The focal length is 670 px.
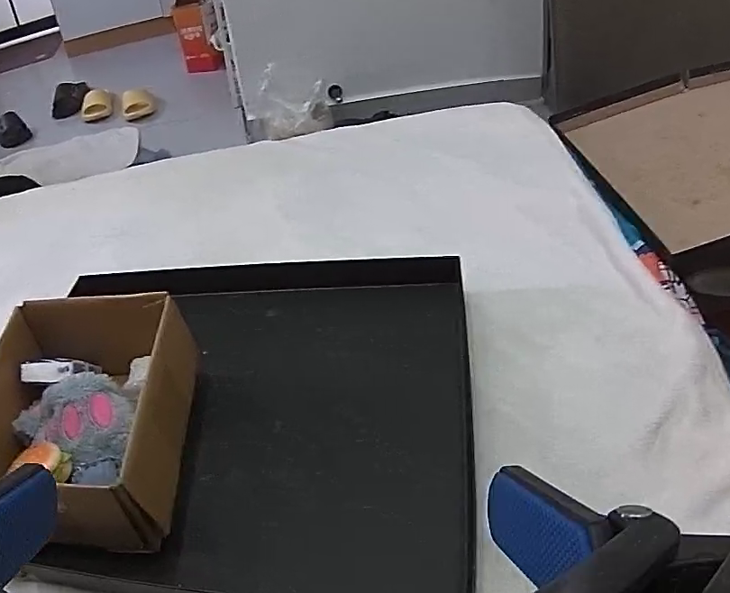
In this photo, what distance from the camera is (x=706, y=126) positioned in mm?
826

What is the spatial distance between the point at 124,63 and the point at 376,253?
2.201m

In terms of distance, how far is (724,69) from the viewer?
0.880 metres

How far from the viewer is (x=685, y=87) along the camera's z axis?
890mm

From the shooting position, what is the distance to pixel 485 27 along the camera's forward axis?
179.0 cm

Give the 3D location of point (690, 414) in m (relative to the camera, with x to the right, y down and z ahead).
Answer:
(0.269, 0.093, 0.497)

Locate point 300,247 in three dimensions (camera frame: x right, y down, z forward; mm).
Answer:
(-71, -55, 746)

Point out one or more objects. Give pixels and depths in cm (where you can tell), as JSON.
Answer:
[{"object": "black tray", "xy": [332, 434], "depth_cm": 53.6}, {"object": "burger toy", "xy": [36, 456]}, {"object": "toy car", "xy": [53, 370], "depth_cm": 51.5}, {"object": "cardboard box", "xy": [153, 434], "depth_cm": 45.7}]

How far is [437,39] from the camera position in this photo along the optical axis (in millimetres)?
1793

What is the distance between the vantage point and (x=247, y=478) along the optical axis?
0.508m

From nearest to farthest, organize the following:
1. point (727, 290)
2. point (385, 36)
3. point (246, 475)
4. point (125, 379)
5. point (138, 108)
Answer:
point (246, 475)
point (125, 379)
point (727, 290)
point (385, 36)
point (138, 108)

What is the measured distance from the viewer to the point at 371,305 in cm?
64.5

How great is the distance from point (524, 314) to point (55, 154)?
1.754 metres

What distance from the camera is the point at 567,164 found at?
79.7cm

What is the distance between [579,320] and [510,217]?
17.9 centimetres

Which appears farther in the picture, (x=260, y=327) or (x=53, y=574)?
(x=260, y=327)

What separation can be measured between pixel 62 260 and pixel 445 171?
0.490 metres

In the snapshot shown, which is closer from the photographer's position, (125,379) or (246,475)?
(246,475)
